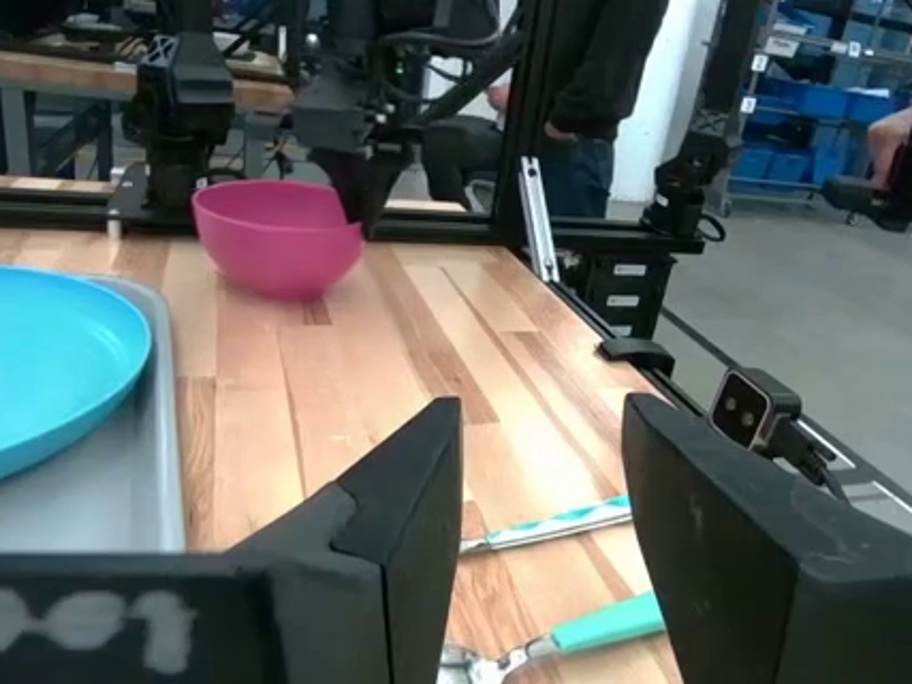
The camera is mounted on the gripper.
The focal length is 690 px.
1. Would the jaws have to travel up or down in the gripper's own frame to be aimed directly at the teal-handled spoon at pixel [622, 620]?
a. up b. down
b
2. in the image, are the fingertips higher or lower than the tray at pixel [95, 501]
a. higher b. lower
a
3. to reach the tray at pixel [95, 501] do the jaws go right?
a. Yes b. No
b
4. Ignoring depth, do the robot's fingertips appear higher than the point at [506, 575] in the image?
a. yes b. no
a
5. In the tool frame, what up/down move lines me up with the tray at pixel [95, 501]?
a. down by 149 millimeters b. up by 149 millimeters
a
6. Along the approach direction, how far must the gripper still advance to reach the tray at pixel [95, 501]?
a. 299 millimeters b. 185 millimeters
b
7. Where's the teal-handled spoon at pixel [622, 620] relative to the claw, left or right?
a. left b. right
b
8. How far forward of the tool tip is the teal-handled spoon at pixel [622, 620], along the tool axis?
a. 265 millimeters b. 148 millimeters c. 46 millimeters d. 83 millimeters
b
